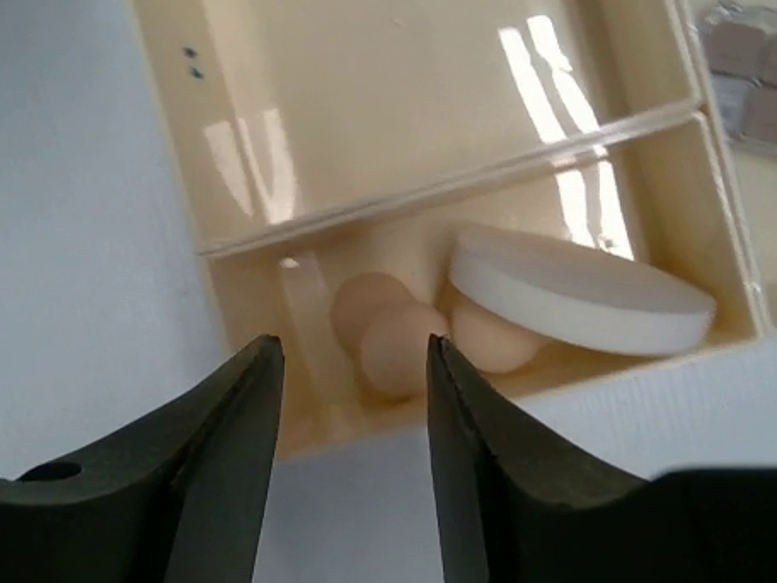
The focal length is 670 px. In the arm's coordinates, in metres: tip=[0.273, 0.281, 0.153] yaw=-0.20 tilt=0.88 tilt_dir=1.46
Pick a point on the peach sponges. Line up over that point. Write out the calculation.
Peach sponges: at (399, 350)
Spot straight below the gripper: (396, 318)
Offset right in the picture ≈ 0.001 m
Offset up in the picture ≈ -0.012 m
Picture right, in the arm's axes = (cos(yaw), sin(yaw)) = (cos(-0.20), sin(-0.20)) = (0.980, -0.199)
Picture up, in the arm's axes = (-sin(yaw), cos(yaw)) = (0.199, 0.980)
Move = offset right * picture right + offset up * picture up = 0.001 * (0.980, -0.199) + (-0.012) * (0.199, 0.980) = (-0.001, -0.012) m
Target = tip + move = (0.273, 0.281) + (-0.001, -0.012) = (0.272, 0.269) m
Distance to move = sqrt((-0.001)^2 + (-0.012)^2) = 0.012 m
Lined up before moving (within 0.02 m)? 0.012 < 0.02, so yes
